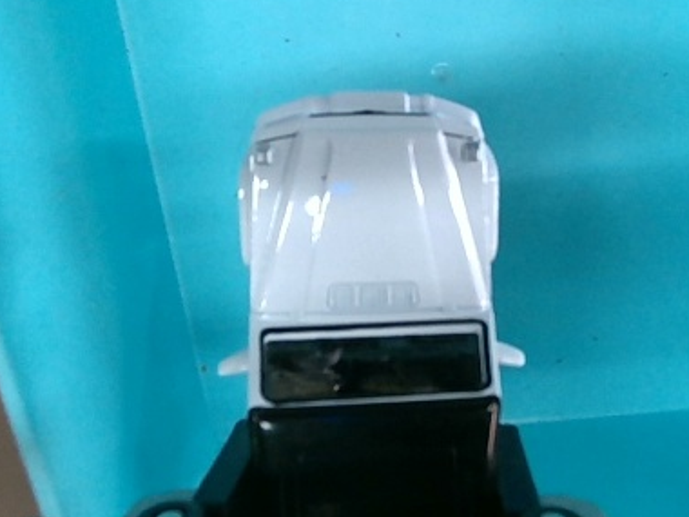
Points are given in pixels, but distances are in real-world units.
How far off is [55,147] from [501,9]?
0.148 meters

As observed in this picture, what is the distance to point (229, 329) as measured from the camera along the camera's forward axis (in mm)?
291

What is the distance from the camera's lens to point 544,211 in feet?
0.851

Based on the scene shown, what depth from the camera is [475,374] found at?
0.127 meters

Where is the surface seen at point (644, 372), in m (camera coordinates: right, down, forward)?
(0.125, 0.048, 0.283)

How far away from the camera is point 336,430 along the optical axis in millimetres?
124

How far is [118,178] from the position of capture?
9.59 inches

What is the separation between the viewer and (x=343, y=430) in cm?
12.4

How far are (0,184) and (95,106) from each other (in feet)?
0.177

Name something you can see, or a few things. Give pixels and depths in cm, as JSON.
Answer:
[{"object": "jeep", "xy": [368, 245], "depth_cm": 13.1}]

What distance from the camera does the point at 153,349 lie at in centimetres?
26.3

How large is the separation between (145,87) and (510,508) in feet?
0.642

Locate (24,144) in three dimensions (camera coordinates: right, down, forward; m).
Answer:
(-0.084, -0.031, 0.195)

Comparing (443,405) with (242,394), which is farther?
(242,394)

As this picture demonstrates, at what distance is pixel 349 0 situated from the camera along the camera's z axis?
236 mm

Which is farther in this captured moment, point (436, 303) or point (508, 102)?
point (508, 102)

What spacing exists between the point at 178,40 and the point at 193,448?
158mm

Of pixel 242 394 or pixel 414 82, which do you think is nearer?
pixel 414 82
